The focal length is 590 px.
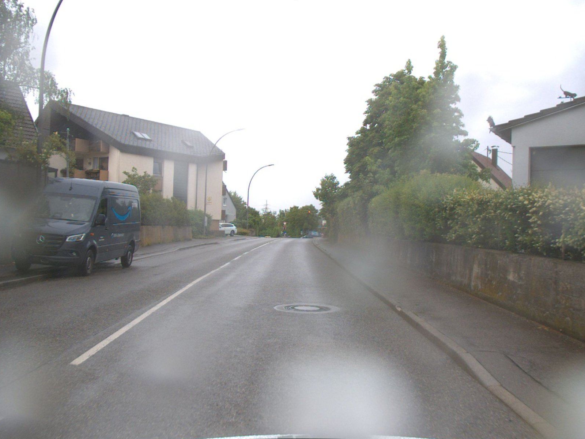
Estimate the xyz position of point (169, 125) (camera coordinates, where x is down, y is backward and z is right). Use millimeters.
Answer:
(-9796, -64552, -13484)

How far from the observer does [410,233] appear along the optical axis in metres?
17.4

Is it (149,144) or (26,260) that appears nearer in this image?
(26,260)

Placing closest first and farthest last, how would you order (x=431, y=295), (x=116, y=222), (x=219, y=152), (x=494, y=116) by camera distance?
(x=431, y=295), (x=494, y=116), (x=116, y=222), (x=219, y=152)

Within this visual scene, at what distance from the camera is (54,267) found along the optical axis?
607 inches

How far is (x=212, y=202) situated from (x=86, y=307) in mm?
45304

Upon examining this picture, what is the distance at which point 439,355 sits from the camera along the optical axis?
22.4 ft

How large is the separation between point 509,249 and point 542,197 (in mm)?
2073

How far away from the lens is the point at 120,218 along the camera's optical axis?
1848cm

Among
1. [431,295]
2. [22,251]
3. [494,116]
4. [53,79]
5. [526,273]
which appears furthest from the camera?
[53,79]

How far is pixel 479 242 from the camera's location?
11.6 m

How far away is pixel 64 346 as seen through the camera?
7086 mm

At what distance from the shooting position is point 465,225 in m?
12.5

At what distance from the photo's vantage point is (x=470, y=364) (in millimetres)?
6149

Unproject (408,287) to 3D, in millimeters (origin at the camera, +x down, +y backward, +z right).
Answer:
(1396, -12670, 2492)

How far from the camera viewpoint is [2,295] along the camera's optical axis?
12.0 metres

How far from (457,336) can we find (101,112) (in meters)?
55.7

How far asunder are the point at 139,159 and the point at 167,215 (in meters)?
19.6

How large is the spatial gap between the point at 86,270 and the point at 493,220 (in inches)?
411

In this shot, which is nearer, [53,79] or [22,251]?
[22,251]

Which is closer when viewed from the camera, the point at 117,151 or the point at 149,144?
the point at 117,151

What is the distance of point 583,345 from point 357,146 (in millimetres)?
37303

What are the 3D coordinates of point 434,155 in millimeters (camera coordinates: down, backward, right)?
(-2051, -19817, 4758)
